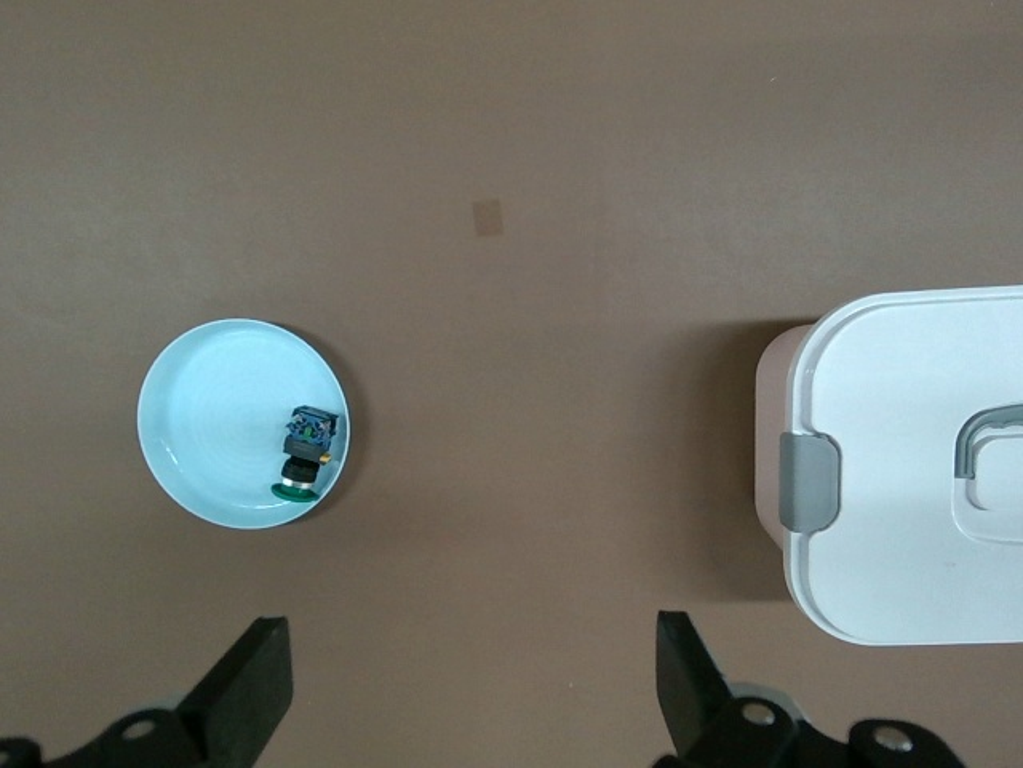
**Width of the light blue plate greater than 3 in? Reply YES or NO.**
YES

